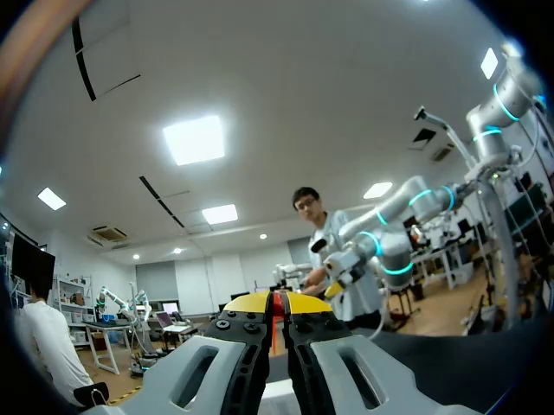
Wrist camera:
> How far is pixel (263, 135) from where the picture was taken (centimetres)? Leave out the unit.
196
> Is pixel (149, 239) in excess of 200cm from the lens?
Yes.
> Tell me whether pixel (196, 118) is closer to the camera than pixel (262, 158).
Yes.
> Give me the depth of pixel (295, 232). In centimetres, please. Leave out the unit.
502
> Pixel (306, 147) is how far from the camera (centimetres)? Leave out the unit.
233
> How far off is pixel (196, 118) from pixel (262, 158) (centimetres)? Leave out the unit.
104
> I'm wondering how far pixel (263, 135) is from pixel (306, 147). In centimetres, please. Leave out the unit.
66
